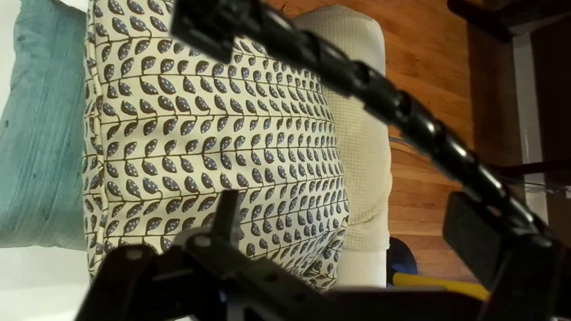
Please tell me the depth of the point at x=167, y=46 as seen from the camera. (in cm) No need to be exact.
roughly 41 cm
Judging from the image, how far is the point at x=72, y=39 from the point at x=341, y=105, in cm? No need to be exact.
roughly 45 cm
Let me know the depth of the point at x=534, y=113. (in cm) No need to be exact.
roughly 236 cm
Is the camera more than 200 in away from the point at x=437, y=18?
no
